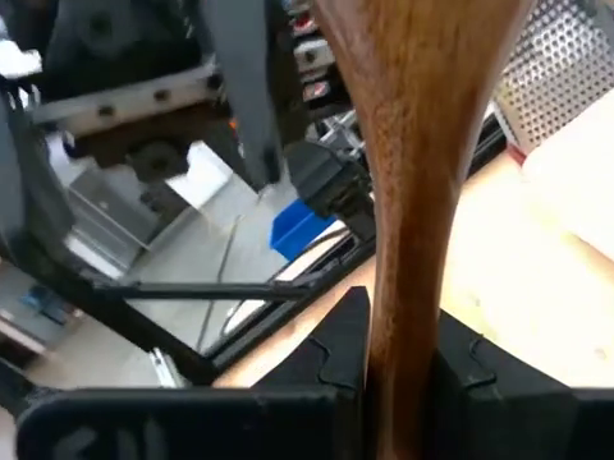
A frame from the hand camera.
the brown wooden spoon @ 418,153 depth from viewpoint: 2.4 in
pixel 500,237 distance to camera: 16.8 in
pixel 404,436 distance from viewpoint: 2.9 in
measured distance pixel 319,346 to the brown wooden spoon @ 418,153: 1.4 in
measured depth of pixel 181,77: 6.6 in
